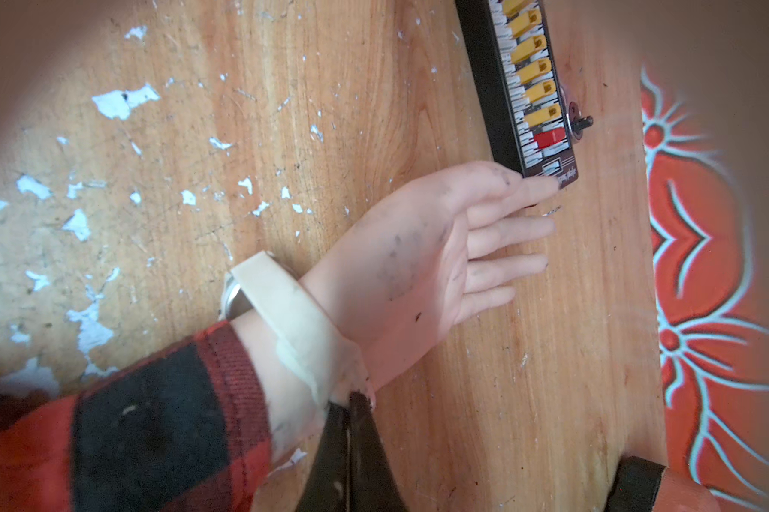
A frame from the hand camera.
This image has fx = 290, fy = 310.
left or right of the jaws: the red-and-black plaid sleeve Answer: left
